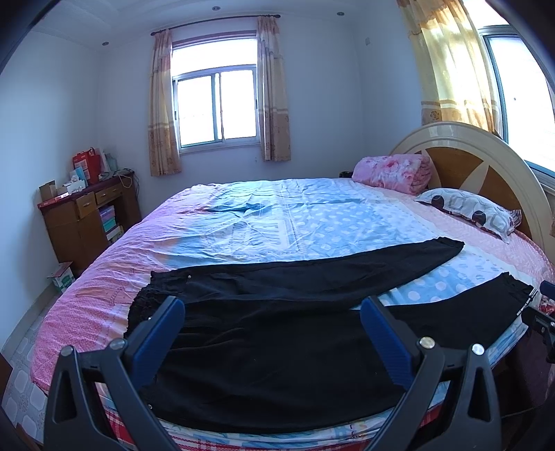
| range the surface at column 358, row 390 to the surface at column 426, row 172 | 59 inches |
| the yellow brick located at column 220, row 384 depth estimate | can't see any yellow brick |
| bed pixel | column 243, row 222 |
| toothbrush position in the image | no toothbrush in view |
